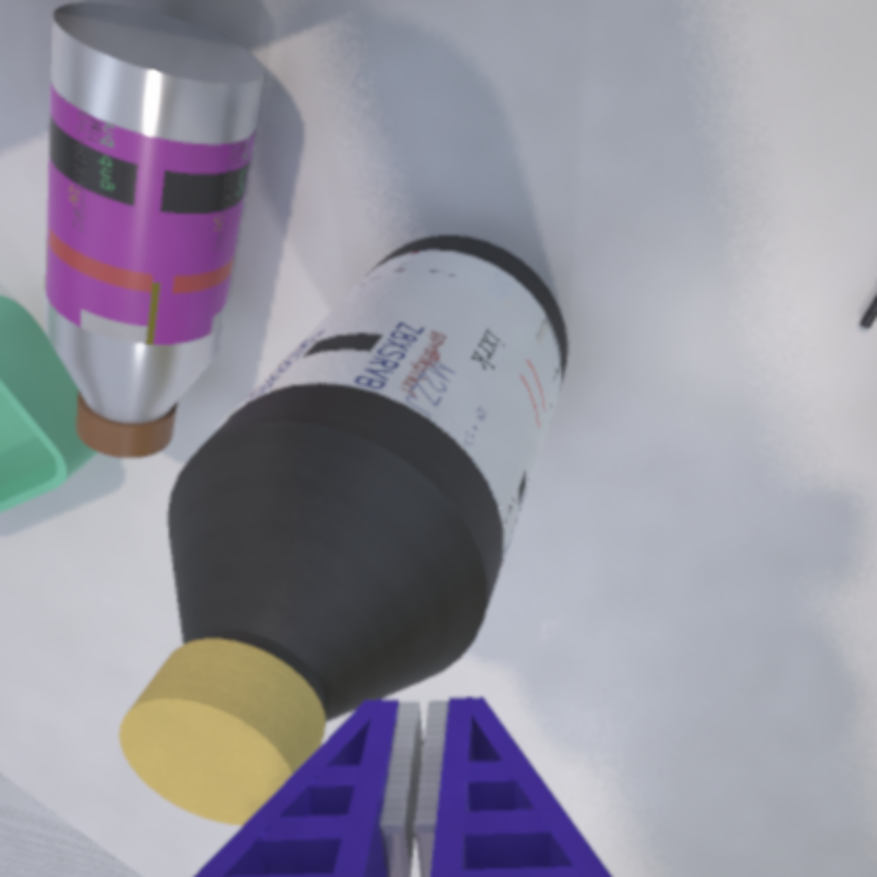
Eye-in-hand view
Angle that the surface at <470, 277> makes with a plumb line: 0 deg
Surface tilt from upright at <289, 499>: 34 deg
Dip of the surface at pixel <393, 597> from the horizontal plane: 56 deg
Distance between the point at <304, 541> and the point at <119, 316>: 12 cm
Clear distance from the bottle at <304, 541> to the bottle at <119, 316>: 3 cm
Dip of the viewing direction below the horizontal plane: 56 deg
